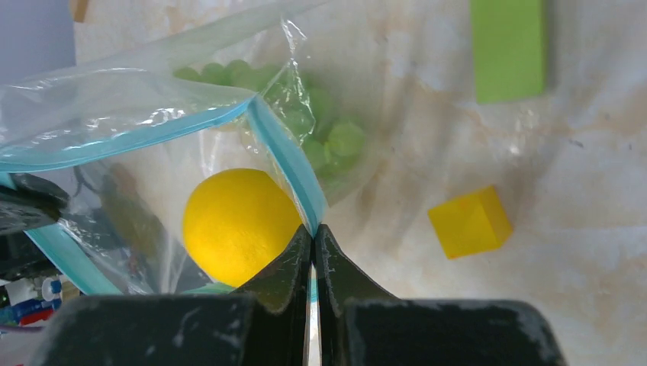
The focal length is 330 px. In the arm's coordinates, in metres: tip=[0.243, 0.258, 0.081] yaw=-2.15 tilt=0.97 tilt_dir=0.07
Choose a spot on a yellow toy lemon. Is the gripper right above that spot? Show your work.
Yellow toy lemon: at (241, 215)
Spot straight below the gripper: (387, 208)
Error right in the picture ≈ -0.032 m
Error up in the picture ≈ 0.004 m
Picture right, in the arm's axes = (cos(yaw), sin(yaw)) = (cos(-2.15), sin(-2.15)) = (-0.547, -0.837)
Picture up, in the arm's axes = (-sin(yaw), cos(yaw)) = (0.837, -0.547)
Move = error right × picture right + error up × picture up = -0.032 × (-0.547, -0.837) + 0.004 × (0.837, -0.547) = (0.021, 0.025) m
Goal = tip + move = (0.243, 0.258) + (0.021, 0.025) = (0.264, 0.283) m
Length of the move = √(0.021² + 0.025²) = 0.033 m
Lined up (within 0.02 m)? 0.033 ≥ 0.02, so no
